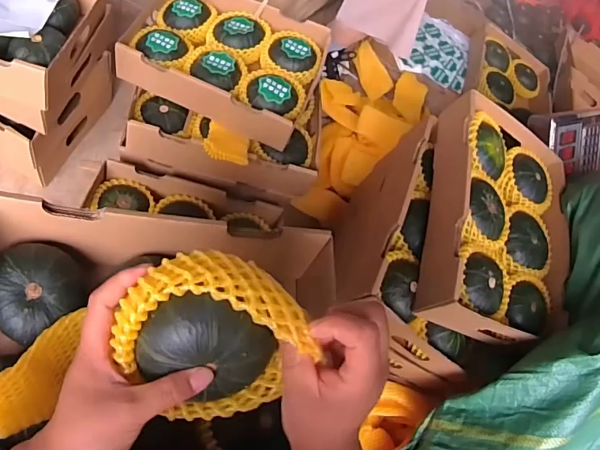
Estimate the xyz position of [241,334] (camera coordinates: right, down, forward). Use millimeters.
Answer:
(-34, 67, 291)

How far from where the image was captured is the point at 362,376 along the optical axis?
286mm

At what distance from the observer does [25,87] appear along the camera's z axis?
0.593 meters

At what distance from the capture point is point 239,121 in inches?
31.88

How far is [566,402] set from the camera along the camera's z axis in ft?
1.731

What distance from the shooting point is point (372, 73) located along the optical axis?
1144mm

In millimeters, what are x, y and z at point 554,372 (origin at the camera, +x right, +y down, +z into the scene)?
(333, 198, 543)

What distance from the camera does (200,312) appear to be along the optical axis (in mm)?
282

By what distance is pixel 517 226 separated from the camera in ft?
2.330

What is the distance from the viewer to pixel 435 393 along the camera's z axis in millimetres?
732

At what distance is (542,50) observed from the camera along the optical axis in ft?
4.752
